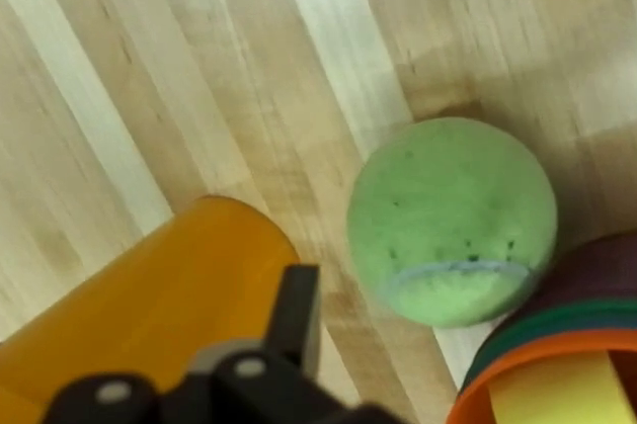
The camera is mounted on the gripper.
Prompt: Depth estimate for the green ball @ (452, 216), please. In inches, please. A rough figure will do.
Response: 8 inches

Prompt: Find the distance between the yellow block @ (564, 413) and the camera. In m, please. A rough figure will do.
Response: 0.21 meters

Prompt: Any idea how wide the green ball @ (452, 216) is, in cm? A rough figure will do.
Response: 6 centimeters

